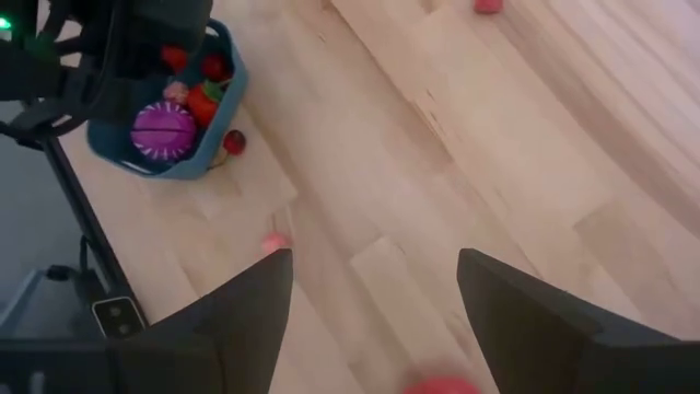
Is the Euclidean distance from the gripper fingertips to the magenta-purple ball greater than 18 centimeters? Yes
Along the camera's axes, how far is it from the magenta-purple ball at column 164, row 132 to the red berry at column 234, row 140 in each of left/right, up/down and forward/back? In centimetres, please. Right by 6.1 centimeters, down by 0.5 centimeters, forward by 1.7 centimeters
